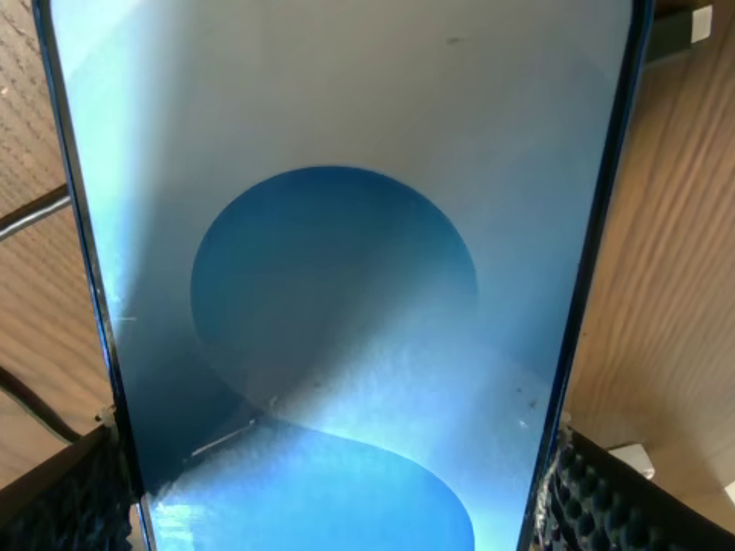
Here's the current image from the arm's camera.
- Report the depth value at the phone seen at column 336, row 262.
(A) 2.4 cm
(B) 4.1 cm
(C) 7.0 cm
(D) 1.4 cm
- (C) 7.0 cm
- dist pixel column 279, row 395 to the phone seen at column 336, row 262 (cm)?
- 2.4 cm
- What's the distance from my viewpoint to pixel column 692, row 48?
(A) 21.9 cm
(B) 13.9 cm
(C) 34.5 cm
(D) 8.8 cm
- (B) 13.9 cm
- pixel column 593, row 22 further than 2 cm from cam
(A) Yes
(B) No
- (A) Yes
- distance pixel column 692, row 48 and pixel column 593, row 22
(A) 4.1 cm
(B) 17.0 cm
(C) 10.6 cm
(D) 6.6 cm
- (C) 10.6 cm
- Any idea how far pixel column 674, row 268 is from pixel column 115, row 218?
(A) 42.6 cm
(B) 136.4 cm
(C) 23.8 cm
(D) 76.2 cm
- (C) 23.8 cm
